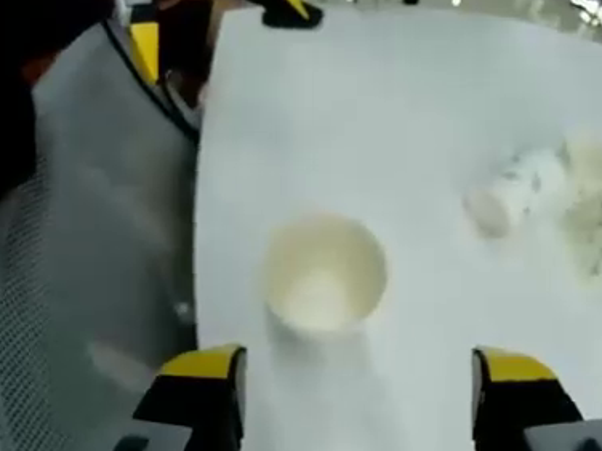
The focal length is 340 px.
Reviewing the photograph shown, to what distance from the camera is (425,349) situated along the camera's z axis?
9.54 inches

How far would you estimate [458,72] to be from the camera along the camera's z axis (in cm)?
41.8

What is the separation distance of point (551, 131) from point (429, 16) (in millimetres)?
320

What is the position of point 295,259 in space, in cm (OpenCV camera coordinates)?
(-0.3, 1.8, 17.8)

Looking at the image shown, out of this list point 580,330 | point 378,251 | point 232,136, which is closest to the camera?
point 378,251

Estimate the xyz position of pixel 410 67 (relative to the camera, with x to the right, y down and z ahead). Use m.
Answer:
(0.148, -0.220, 0.420)

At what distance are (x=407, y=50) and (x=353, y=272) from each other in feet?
1.364

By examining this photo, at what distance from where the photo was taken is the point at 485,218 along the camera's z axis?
0.283m

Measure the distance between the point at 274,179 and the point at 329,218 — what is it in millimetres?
147

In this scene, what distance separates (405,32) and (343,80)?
187 millimetres

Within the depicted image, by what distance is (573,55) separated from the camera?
495 millimetres

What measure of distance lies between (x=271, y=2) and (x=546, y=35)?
0.666 m

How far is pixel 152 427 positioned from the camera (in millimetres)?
63

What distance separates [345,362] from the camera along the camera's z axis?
9.48 inches

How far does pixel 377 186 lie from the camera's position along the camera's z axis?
32.0cm

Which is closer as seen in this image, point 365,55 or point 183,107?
point 183,107

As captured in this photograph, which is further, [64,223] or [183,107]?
[183,107]

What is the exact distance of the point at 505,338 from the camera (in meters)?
0.241

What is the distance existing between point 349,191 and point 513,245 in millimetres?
170

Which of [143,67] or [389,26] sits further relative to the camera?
[389,26]

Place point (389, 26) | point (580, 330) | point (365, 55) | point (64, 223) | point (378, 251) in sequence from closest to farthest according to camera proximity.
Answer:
point (378, 251), point (64, 223), point (580, 330), point (365, 55), point (389, 26)

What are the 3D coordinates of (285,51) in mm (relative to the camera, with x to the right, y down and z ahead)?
(-28, -244, 437)

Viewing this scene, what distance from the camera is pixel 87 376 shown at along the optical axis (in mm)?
186
